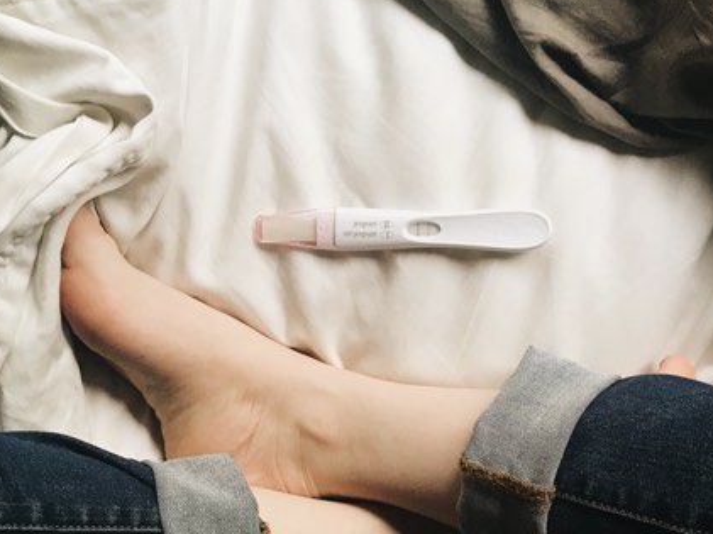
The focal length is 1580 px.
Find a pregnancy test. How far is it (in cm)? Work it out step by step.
Position in the image: (403, 231)
Edge pixels: (254, 231), (549, 231)
Size in the image = 549 - 254 = 295 px
Actual size ≈ 13.8 cm
Distance from the camera = focal length * actual size / size in the image = 1580 * 13.8 / 295 = 73.9 cm
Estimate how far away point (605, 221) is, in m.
0.739
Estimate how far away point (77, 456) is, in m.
0.692
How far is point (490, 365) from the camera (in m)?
0.747
